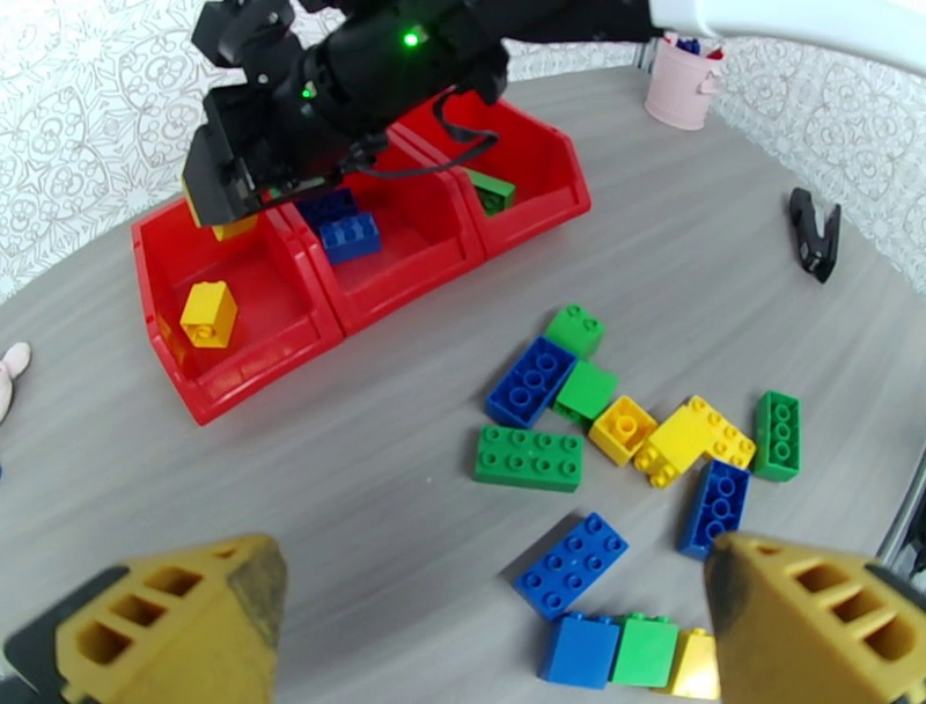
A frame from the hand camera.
If a banner gradually covered the image from the bottom up, which of the bricks or the green brick located at (493, 190) would be hidden first?
the bricks
In the camera image, which one lacks the other on its right side: the bricks or the yellow brick located at (210, 314)?
the bricks
From which side of the photo should a sideways-moving cover start so that the yellow brick located at (210, 314) stays visible longer than the bricks, left or right?
right
